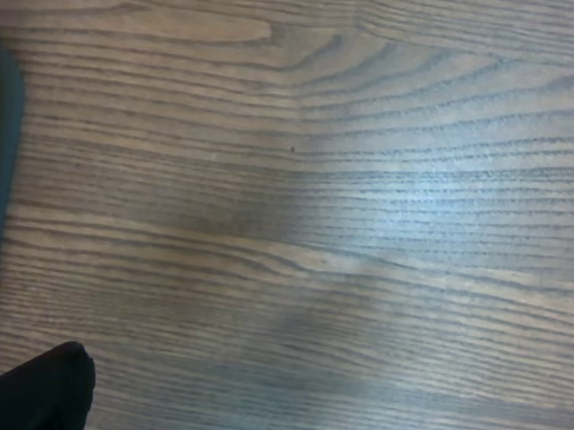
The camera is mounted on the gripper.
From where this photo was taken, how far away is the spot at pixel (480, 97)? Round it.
Close to 10 in.
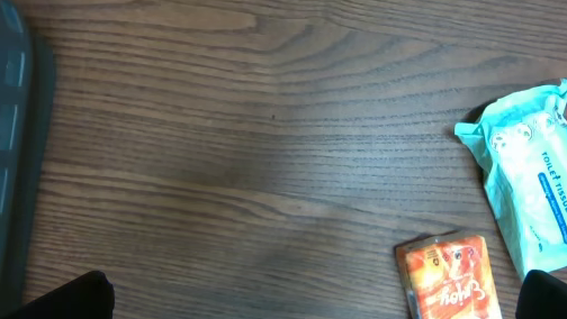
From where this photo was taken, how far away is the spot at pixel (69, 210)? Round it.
Close to 10 in.
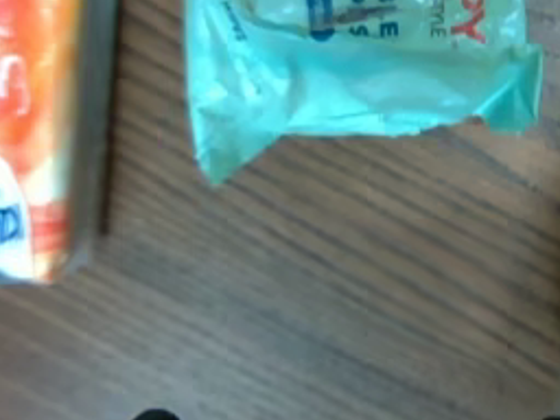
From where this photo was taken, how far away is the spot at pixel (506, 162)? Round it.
Close to 6 in.
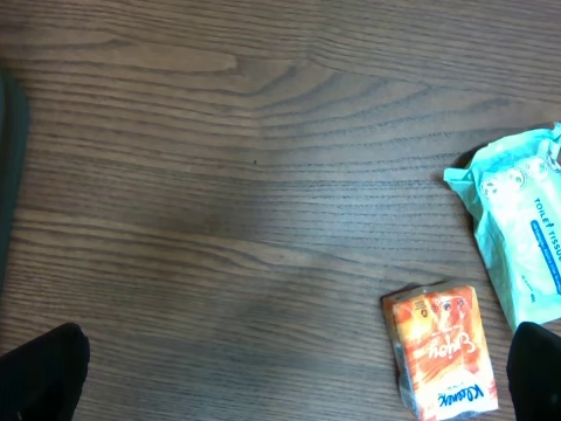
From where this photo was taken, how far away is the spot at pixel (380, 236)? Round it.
Close to 10 in.
